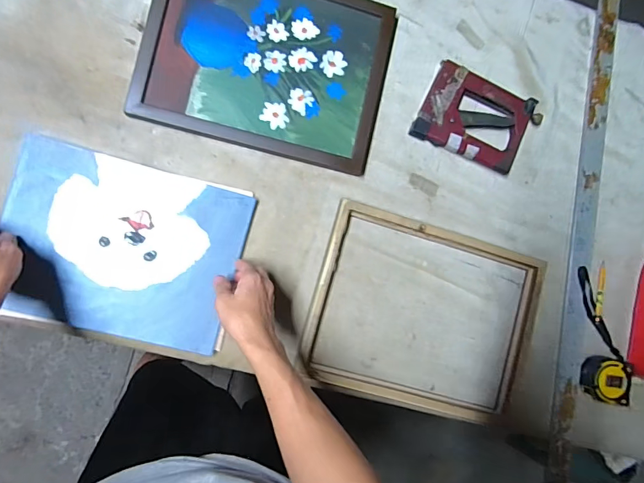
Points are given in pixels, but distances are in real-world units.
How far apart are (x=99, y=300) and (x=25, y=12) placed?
407 mm

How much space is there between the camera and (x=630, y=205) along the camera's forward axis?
0.661 meters

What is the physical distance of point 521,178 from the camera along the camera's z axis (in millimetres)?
647

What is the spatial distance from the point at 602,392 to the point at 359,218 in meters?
0.456

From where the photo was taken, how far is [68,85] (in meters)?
0.551

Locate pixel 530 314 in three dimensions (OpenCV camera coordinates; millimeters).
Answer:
(325, 114, 624)

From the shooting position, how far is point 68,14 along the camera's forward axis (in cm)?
55.2

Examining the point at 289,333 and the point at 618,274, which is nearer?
the point at 289,333

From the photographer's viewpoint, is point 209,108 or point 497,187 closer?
point 209,108

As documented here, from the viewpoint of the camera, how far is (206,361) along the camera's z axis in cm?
56.9

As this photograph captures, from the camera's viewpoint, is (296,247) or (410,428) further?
(410,428)

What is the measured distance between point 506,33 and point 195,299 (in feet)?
2.106

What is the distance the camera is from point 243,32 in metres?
0.575

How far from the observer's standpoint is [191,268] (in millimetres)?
557

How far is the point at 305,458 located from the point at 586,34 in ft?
2.542

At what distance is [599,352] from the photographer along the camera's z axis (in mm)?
633

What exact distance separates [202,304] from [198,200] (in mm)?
146

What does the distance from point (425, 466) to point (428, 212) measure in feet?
3.170

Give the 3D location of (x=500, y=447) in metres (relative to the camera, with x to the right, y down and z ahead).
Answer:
(0.541, 0.624, 1.210)

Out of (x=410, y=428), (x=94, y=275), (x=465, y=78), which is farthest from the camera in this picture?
(x=410, y=428)

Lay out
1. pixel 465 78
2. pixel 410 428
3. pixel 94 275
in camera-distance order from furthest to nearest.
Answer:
pixel 410 428 → pixel 465 78 → pixel 94 275

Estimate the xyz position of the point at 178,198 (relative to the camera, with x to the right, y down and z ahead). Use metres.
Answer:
(-0.200, -0.060, 0.557)

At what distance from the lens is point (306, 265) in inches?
23.15
